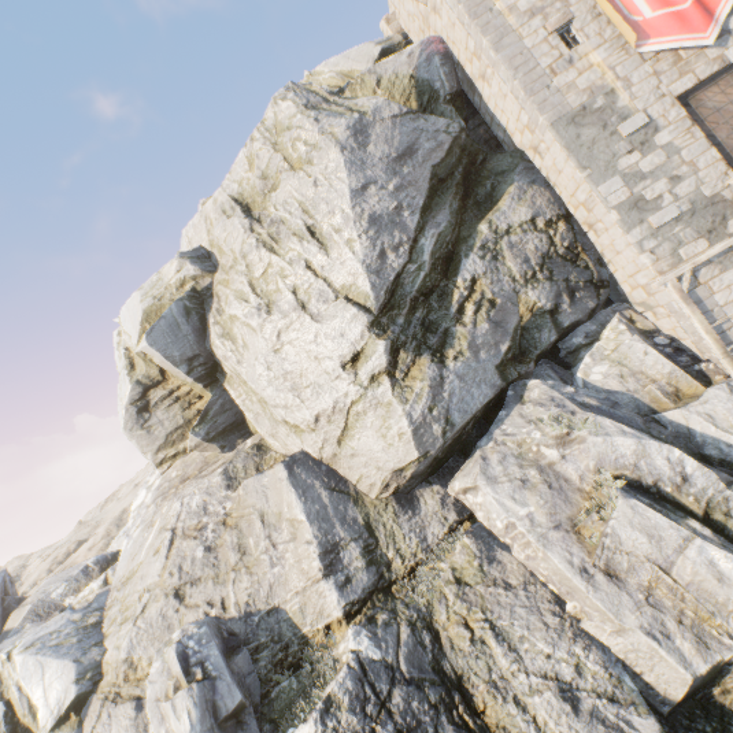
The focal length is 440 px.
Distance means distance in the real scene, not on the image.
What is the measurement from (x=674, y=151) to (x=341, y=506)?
13.5 m

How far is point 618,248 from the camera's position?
13.3 meters

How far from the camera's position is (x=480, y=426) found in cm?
1357

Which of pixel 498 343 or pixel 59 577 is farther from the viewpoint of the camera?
pixel 59 577

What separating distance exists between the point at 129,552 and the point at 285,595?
8.25 metres

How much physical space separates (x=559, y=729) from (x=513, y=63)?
16.7 m

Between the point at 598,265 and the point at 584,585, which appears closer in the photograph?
the point at 584,585

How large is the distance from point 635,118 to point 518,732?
15.3 metres

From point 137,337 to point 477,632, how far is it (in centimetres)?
1645

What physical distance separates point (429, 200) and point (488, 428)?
7374 mm

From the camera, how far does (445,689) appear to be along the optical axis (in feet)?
31.0

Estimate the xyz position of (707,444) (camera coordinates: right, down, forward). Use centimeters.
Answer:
(811, 188, 1097)

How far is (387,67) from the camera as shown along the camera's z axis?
1631 centimetres

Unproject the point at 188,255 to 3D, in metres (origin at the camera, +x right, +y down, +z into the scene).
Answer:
(-7.59, -4.68, 18.20)

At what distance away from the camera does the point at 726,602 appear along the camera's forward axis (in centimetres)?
895

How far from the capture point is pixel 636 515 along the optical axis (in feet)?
31.9

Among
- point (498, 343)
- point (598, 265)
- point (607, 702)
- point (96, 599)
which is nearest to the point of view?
point (607, 702)

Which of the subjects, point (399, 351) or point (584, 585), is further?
point (399, 351)

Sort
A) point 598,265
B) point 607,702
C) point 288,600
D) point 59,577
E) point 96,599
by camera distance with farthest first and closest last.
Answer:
1. point 59,577
2. point 96,599
3. point 598,265
4. point 288,600
5. point 607,702

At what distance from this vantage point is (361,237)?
42.6 ft

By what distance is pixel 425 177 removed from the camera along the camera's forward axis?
14.1m

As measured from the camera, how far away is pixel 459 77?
16262mm

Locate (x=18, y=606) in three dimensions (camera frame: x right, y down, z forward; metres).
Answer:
(-14.57, 10.02, 17.24)
